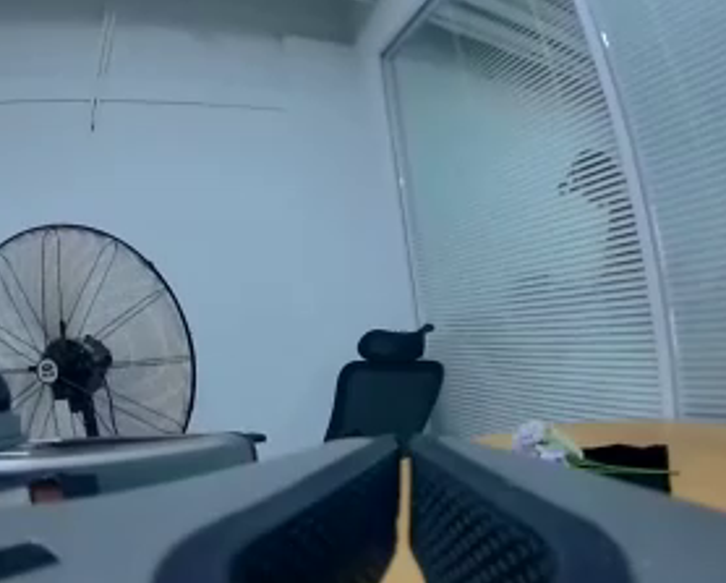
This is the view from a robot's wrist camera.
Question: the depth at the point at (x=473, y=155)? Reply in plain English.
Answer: Measured from the camera, the point at (x=473, y=155) is 1.33 m away.

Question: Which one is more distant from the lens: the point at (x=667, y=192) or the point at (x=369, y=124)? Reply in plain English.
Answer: Ranking the point at (x=667, y=192) and the point at (x=369, y=124) by depth, the farther comes out as the point at (x=369, y=124).

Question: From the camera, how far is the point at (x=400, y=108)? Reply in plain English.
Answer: From the look of it, the point at (x=400, y=108) is 1.76 m from the camera.

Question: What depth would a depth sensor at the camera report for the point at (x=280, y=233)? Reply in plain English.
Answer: The point at (x=280, y=233) is at a depth of 1.74 m.

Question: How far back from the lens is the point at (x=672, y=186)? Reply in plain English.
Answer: Seen from the camera, the point at (x=672, y=186) lies at a depth of 0.72 m.

